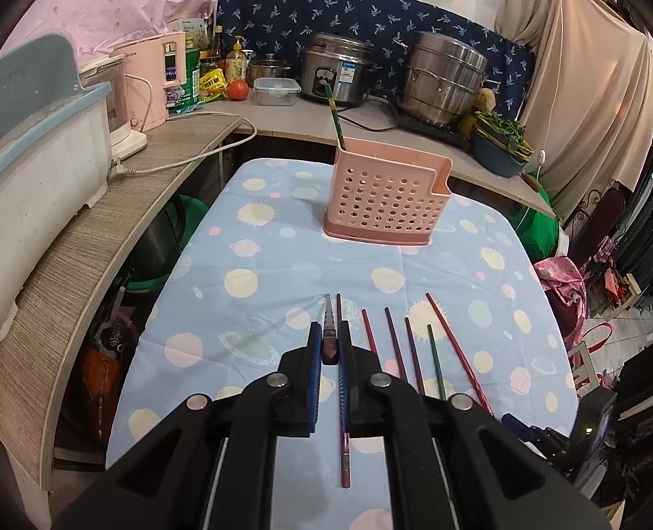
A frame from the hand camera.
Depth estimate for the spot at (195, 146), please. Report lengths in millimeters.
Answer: 420 millimetres
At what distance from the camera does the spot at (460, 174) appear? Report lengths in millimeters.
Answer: 615 millimetres
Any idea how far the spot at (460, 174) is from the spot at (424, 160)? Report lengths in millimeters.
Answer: 336 millimetres
